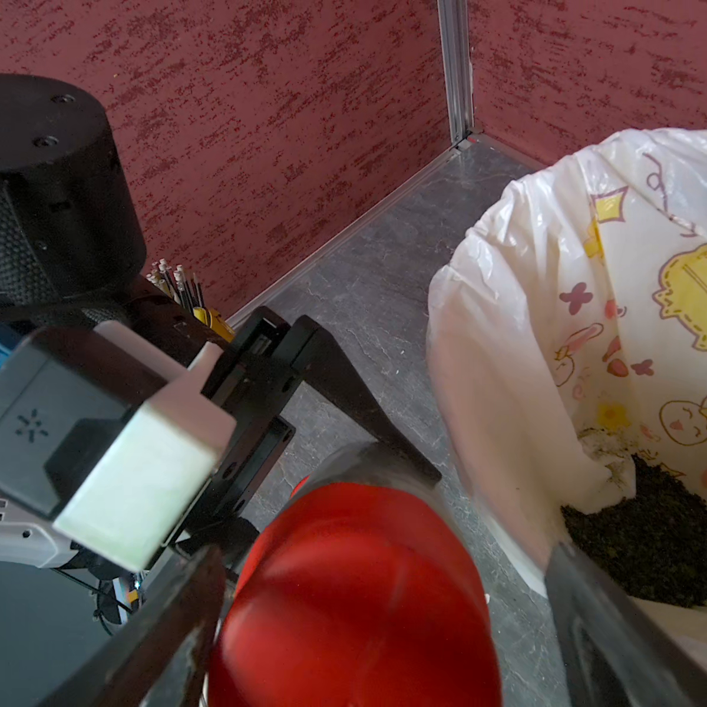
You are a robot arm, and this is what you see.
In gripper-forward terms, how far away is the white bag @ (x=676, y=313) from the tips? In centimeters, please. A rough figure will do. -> Estimated 19 centimeters.
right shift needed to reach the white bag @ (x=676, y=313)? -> yes
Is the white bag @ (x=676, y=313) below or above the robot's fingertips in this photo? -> The white bag @ (x=676, y=313) appears above the robot's fingertips in the photo.
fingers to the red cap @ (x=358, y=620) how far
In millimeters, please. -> 21 millimeters in a straight line.
